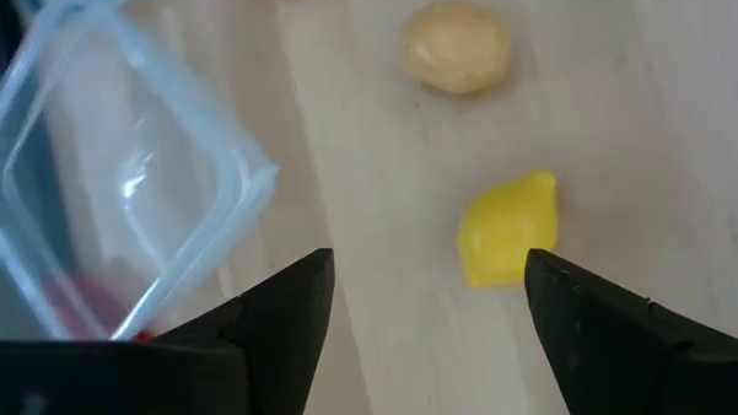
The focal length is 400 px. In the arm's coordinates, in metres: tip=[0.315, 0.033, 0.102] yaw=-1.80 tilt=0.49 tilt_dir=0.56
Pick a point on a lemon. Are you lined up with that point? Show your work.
Lemon: pixel (508, 228)
Going straight down, the gripper lands at: (478, 238)
Error right in the image: about 0.013 m
Error up in the image: about 0.005 m
Image right, in the arm's axes = (cos(yaw), sin(yaw)) = (cos(-1.80), sin(-1.80)) = (-0.227, -0.974)
Image up, in the arm's axes = (-sin(yaw), cos(yaw)) = (0.974, -0.227)
Move = error right * image right + error up * image up = 0.013 * (-0.227, -0.974) + 0.005 * (0.974, -0.227) = (0.002, -0.014) m
New position = tip + move = (0.315, 0.033) + (0.002, -0.014) = (0.317, 0.019) m
Length of the move = sqrt(0.002^2 + (-0.014)^2) = 0.014 m
Lined up (within 0.02 m)? 0.014 < 0.02, so yes
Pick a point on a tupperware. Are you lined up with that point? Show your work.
Tupperware: pixel (111, 168)
Going straight down, the gripper lands at: (478, 238)
Error right in the image: about -0.286 m
Error up in the image: about 0.041 m
Image right, in the arm's axes = (cos(yaw), sin(yaw)) = (cos(-1.80), sin(-1.80)) = (-0.227, -0.974)
Image up, in the arm's axes = (-sin(yaw), cos(yaw)) = (0.974, -0.227)
Move = error right * image right + error up * image up = -0.286 * (-0.227, -0.974) + 0.041 * (0.974, -0.227) = (0.105, 0.269) m
New position = tip + move = (0.315, 0.033) + (0.105, 0.269) = (0.420, 0.302) m
Length of the move = sqrt(0.105^2 + 0.269^2) = 0.289 m
Lined up (within 0.02 m)? 0.289 >= 0.02, so no
